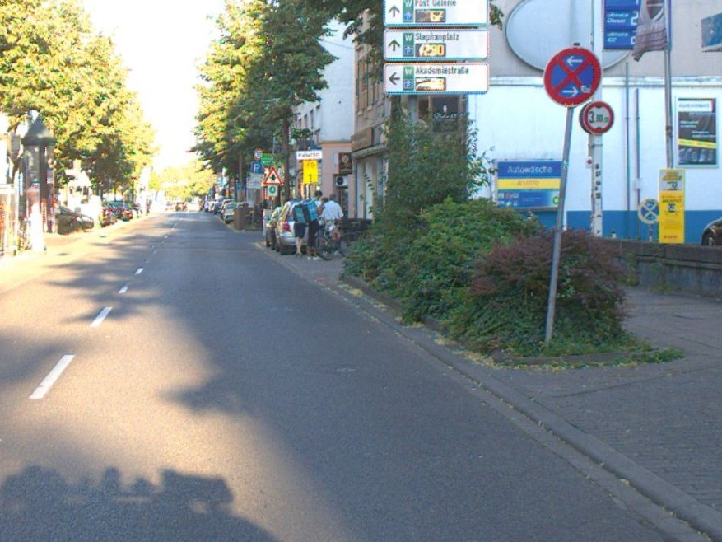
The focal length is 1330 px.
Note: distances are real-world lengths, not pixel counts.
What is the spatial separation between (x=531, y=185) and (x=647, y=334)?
22123 mm

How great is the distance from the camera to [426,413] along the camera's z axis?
32.7ft

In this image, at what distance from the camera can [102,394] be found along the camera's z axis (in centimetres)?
1033

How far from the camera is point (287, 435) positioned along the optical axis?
8.87 metres

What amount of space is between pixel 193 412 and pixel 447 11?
14.8 metres

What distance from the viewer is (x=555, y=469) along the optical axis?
7978 millimetres

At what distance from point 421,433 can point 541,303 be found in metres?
4.96

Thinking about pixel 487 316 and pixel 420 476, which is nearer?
pixel 420 476

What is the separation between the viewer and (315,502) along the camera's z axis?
6.86m

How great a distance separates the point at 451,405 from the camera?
406 inches

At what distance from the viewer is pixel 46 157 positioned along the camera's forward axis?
6231 cm

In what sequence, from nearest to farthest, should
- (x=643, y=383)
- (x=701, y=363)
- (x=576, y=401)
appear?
(x=576, y=401) < (x=643, y=383) < (x=701, y=363)

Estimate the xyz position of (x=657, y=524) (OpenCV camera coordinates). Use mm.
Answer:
(1424, 1163, 6697)

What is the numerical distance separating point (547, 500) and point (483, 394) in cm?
372

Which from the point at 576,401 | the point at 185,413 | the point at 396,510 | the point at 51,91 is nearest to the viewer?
the point at 396,510

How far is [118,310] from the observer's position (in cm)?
1833

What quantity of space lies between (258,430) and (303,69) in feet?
132

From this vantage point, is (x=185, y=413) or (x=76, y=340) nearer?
(x=185, y=413)

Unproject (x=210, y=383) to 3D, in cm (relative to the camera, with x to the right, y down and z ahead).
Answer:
(-127, 90, 1115)

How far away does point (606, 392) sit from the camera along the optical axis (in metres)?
10.9

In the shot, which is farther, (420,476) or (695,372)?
(695,372)

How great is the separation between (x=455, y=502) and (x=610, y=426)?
254cm

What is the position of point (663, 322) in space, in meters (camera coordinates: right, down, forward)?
(3.50, 0.56, 15.92)
